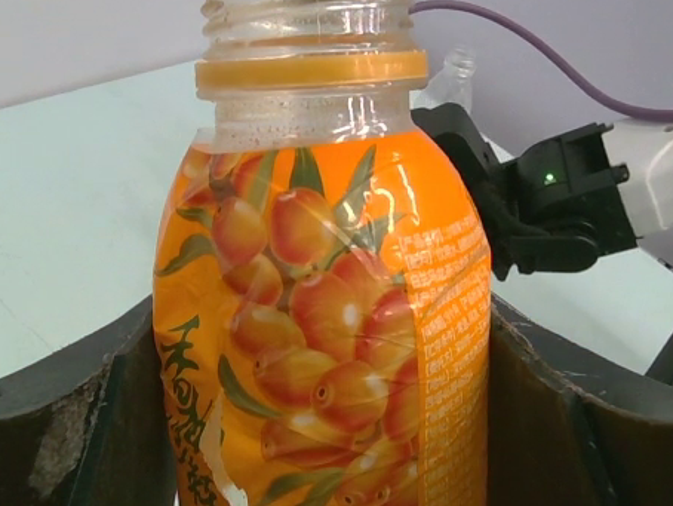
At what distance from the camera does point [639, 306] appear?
Around 70 cm.

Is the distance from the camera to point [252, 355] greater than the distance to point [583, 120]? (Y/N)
N.

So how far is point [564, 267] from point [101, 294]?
Around 40 cm.

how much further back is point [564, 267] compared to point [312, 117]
Around 28 cm.

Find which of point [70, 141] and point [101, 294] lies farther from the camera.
Point [70, 141].

